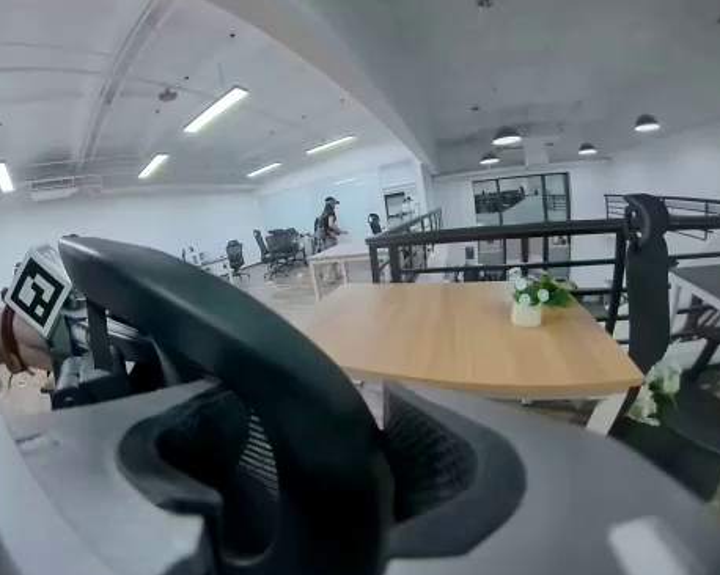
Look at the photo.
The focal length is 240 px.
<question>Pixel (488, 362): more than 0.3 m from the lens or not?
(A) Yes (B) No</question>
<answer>(A)</answer>
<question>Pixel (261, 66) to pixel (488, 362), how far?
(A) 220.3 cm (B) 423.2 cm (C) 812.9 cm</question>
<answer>(B)</answer>
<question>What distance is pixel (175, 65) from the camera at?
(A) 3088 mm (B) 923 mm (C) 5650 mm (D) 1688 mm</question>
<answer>(D)</answer>
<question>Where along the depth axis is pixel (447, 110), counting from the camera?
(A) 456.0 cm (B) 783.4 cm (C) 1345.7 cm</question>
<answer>(A)</answer>
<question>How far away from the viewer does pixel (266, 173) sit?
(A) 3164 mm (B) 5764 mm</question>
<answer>(B)</answer>
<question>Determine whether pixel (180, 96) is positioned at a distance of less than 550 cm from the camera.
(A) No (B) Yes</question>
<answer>(B)</answer>
